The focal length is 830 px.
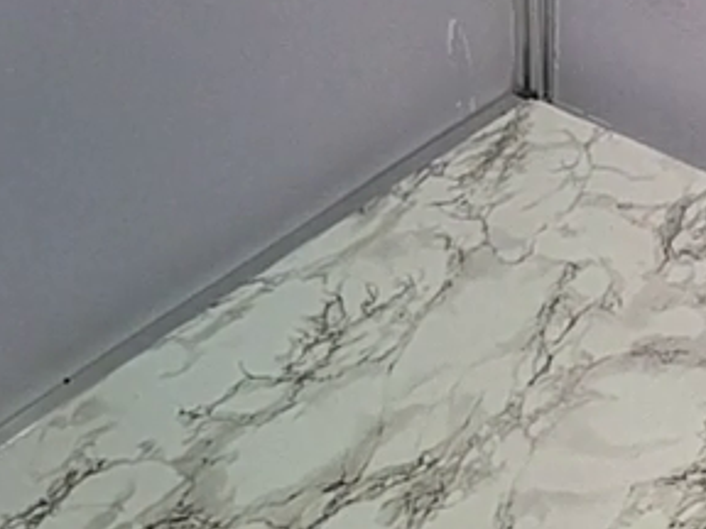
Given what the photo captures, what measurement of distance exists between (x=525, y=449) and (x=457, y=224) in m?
0.223

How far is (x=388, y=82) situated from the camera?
2.291ft

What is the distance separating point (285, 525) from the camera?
1.527ft

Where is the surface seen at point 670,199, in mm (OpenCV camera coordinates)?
(263, -56, 653)

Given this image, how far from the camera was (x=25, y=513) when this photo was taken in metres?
0.487

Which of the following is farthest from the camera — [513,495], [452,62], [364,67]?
[452,62]

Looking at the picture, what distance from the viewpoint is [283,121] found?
2.079ft

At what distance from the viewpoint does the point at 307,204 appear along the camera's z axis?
690 millimetres

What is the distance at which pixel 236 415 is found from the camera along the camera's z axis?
533mm

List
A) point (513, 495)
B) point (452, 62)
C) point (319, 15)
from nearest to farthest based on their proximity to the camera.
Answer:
point (513, 495) → point (319, 15) → point (452, 62)

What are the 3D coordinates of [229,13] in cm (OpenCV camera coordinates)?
(-8.4, -17.7, 55.9)

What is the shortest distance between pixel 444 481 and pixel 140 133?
30.4cm

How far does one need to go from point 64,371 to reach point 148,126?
0.627 feet

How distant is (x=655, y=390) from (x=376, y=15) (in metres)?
0.362

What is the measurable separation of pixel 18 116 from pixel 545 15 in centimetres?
52.0

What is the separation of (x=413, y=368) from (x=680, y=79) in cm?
39.1

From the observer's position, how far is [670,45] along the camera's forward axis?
70.1cm

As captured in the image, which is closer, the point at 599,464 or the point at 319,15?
the point at 599,464

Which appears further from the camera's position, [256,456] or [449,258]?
[449,258]

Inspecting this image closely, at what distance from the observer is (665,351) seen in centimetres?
53.2

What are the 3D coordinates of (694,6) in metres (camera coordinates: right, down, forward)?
(0.299, -0.225, 0.659)

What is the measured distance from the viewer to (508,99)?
0.796 m
